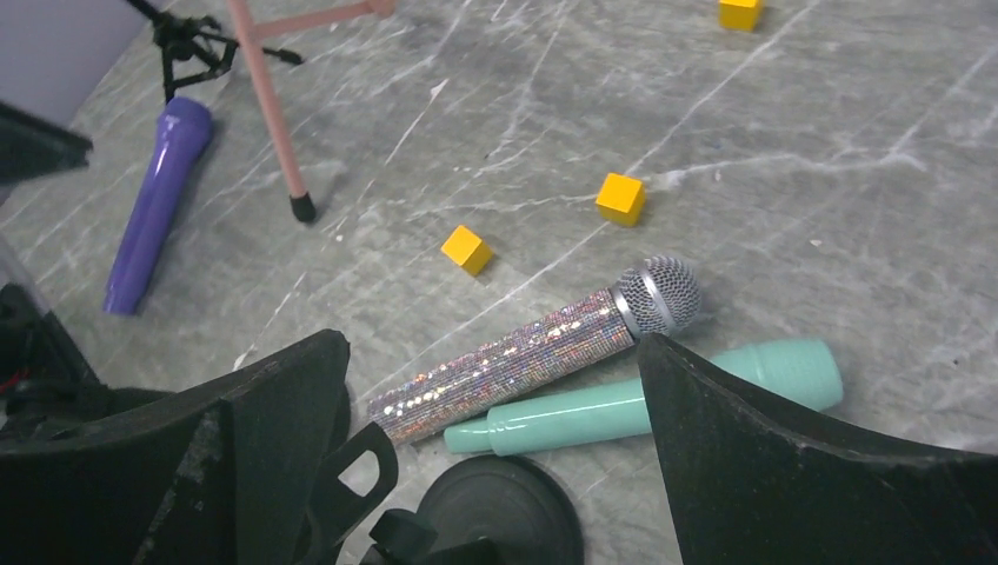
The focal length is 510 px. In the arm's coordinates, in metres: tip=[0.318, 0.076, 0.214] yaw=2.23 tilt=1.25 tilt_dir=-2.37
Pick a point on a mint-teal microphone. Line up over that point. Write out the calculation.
Mint-teal microphone: at (591, 414)
Spot straight below the gripper: (597, 408)
Offset right in the picture ≈ -0.004 m
Offset up in the picture ≈ -0.003 m
Picture right, in the arm's axes = (cos(yaw), sin(yaw)) = (cos(2.23), sin(2.23)) = (-0.612, 0.790)
Picture up, in the arm's axes = (-sin(yaw), cos(yaw)) = (-0.790, -0.612)
Move = offset right × picture right + offset up × picture up = -0.004 × (-0.612, 0.790) + (-0.003) × (-0.790, -0.612) = (0.005, -0.001) m
Target = tip + move = (0.318, 0.076) + (0.005, -0.001) = (0.323, 0.075) m
Distance to move = √(0.005² + (-0.001)²) = 0.005 m
Already lined up (within 0.02 m)? 0.005 < 0.02, so yes
